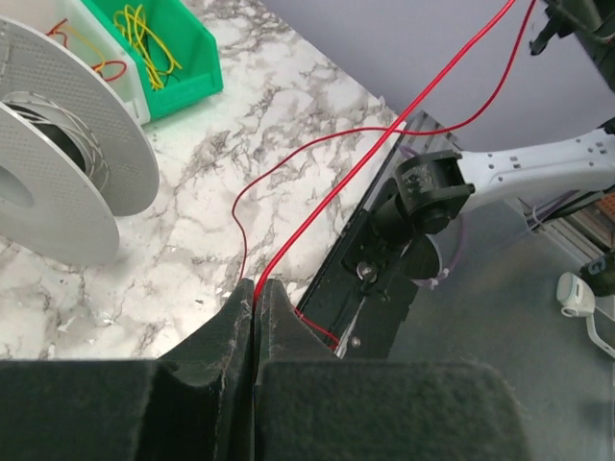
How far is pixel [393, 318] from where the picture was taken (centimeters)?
55.1 cm.
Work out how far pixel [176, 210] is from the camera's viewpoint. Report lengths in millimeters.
476 mm.
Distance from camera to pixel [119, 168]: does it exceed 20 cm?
Yes.
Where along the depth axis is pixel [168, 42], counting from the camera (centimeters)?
56.2 cm.
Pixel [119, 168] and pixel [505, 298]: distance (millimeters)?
597 mm.
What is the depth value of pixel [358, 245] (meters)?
0.574 m.
